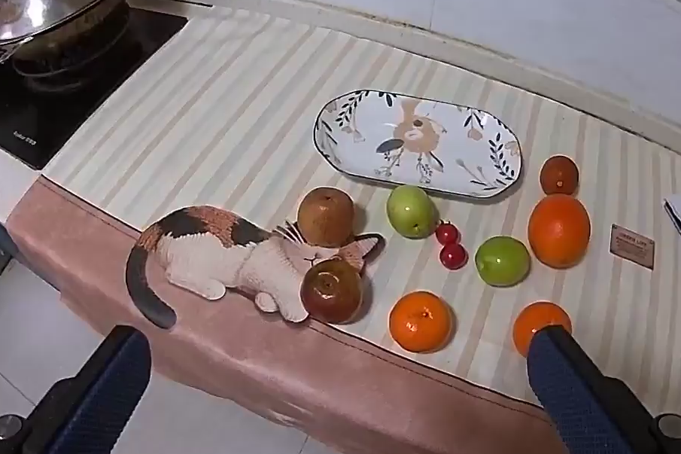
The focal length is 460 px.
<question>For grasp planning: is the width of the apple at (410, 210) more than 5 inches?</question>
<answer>nope</answer>
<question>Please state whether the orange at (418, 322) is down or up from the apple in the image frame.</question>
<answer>down</answer>
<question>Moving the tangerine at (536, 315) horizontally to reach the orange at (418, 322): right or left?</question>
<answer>left</answer>
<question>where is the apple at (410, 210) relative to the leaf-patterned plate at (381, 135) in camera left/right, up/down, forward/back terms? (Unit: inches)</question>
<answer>right by 0.8 inches / down by 3.8 inches / back by 4.6 inches</answer>
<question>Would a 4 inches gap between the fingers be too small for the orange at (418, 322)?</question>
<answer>nope</answer>
